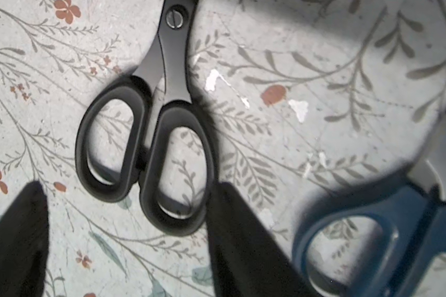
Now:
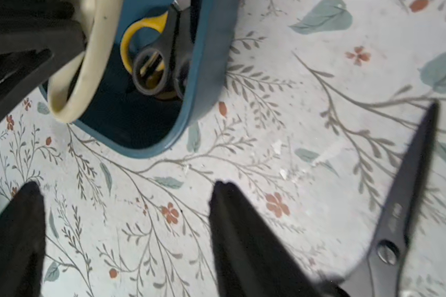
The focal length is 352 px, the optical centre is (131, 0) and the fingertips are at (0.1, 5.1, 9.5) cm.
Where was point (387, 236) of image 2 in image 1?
[176, 0]
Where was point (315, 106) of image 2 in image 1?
out of view
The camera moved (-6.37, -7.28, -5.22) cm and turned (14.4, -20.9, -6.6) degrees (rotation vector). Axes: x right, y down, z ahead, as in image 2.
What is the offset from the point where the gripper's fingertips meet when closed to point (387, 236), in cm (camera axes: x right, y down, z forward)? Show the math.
Same point in image 1: (176, 0)
Lens distortion: small, but non-square pixels can throw off triangulation
Depth by eye ≈ 18.4 cm
Right of the camera ≈ 13.5 cm
Down from the camera ≈ 11.6 cm
From the fingertips = (right, down, depth) - fingertips = (13.5, 11.6, 18.4) - (0.1, 5.1, 9.5) = (13.4, 6.5, 8.9) cm
Between the fingers? no
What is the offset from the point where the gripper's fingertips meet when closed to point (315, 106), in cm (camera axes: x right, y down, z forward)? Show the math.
Same point in image 1: out of view, so can't triangulate
Depth by eye ≈ 21.2 cm
Right of the camera ≈ 11.1 cm
Down from the camera ≈ 6.0 cm
From the fingertips = (right, down, depth) - fingertips = (11.1, 6.0, 21.2) - (0.1, 5.1, 9.5) = (11.0, 0.9, 11.7) cm
Between the fingers? no
